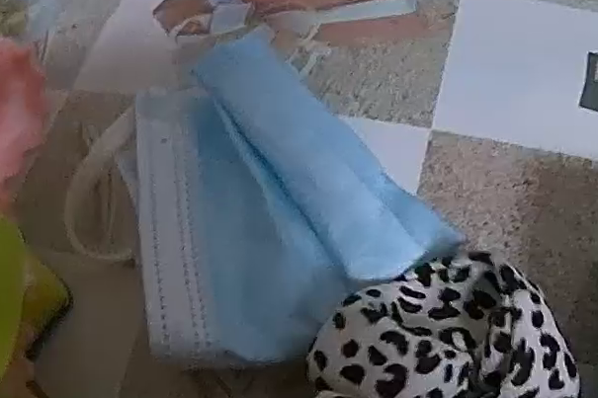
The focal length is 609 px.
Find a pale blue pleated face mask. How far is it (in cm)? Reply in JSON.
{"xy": [260, 219], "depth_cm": 14.6}
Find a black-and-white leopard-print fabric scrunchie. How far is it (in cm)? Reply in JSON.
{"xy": [438, 367], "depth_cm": 11.4}
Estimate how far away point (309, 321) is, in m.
0.138
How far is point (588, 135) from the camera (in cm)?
17.1
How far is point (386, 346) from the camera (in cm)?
11.5
